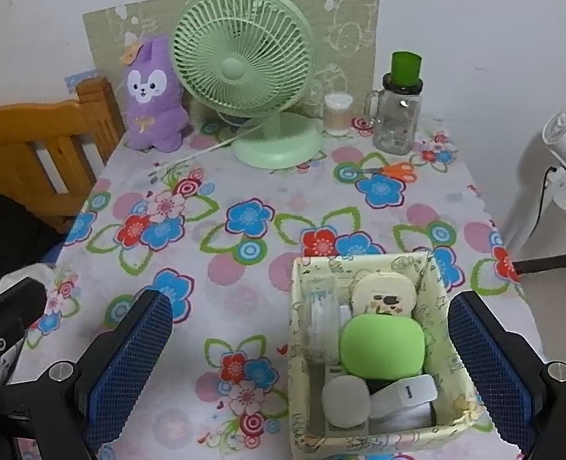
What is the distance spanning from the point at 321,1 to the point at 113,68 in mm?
457

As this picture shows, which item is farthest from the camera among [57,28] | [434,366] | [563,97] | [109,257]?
[563,97]

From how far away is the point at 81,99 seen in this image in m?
0.665

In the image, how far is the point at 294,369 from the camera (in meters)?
0.305

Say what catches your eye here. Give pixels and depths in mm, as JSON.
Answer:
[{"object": "flowered table", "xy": [253, 227], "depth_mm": 553}]

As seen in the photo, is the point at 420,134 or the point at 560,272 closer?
the point at 420,134

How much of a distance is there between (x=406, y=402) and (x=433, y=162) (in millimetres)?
474

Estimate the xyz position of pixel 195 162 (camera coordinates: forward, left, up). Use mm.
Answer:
(672, 168, 125)

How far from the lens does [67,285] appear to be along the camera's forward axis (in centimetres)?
49.0

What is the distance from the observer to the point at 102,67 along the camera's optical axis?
665 mm

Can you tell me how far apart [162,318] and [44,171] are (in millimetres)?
1000

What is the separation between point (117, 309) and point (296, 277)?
26.9cm

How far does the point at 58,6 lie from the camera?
54.8cm

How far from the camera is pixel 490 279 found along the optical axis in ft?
1.484

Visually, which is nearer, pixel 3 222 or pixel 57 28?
pixel 57 28

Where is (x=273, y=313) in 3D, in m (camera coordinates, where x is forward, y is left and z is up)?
(0.452, 0.013, -0.106)

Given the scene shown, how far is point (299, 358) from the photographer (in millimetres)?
313

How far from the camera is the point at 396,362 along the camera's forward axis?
13.80 inches
